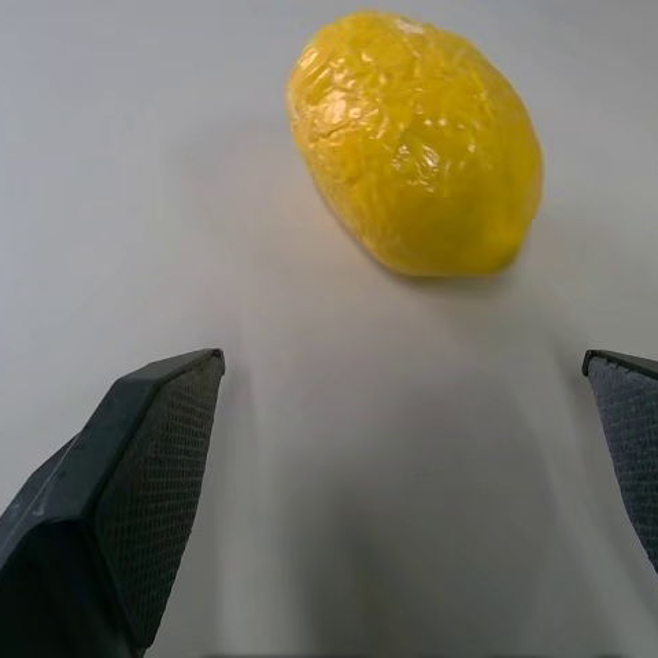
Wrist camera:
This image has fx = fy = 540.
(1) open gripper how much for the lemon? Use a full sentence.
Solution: The span of the lemon from edge to edge is 47 millimeters.
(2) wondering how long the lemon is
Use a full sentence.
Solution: The maximum extent of the lemon is roughly 66 millimeters.
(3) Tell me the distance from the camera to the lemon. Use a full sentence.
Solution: Along the camera's viewing axis, the lemon is 106 millimeters out.
